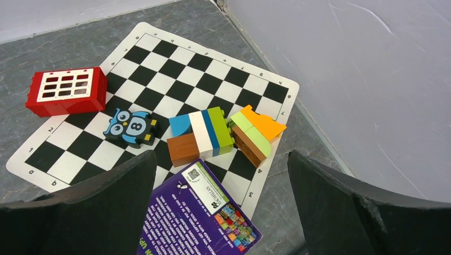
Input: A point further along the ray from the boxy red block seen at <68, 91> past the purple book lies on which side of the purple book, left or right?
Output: Right
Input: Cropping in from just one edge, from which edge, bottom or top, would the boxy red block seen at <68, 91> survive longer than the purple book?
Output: Bottom
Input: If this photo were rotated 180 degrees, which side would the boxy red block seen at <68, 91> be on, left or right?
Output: Right
